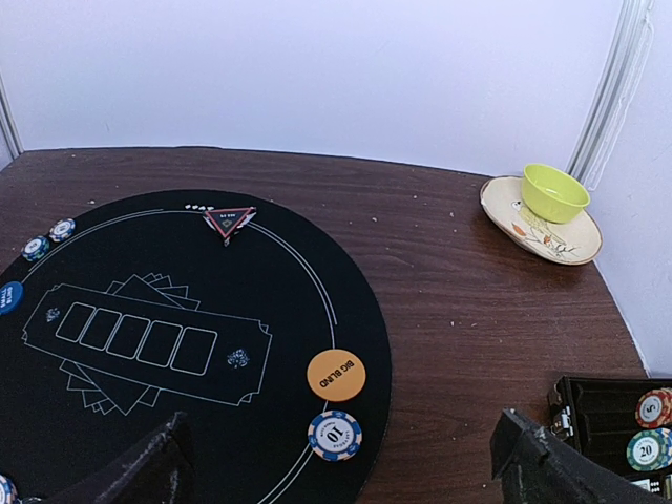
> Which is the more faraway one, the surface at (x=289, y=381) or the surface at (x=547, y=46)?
the surface at (x=547, y=46)
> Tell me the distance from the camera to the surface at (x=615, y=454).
approx. 8.4 in
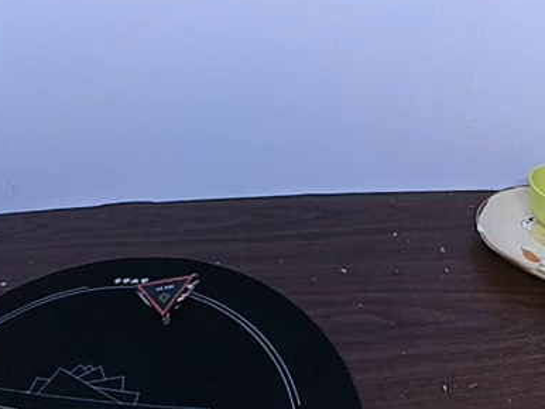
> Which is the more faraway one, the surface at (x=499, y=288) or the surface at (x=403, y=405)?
the surface at (x=499, y=288)
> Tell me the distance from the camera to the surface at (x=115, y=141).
approx. 24.7 in
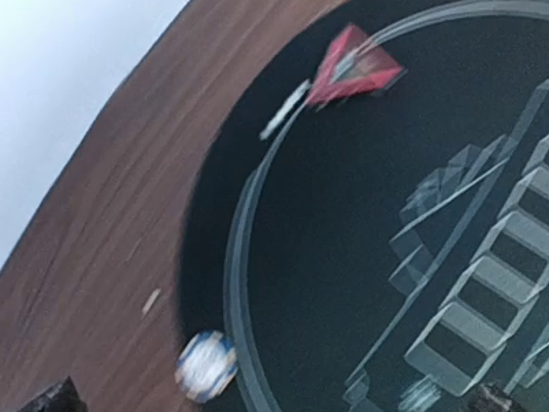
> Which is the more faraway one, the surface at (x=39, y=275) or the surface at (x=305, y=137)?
the surface at (x=39, y=275)
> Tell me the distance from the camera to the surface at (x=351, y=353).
approx. 11.3 in
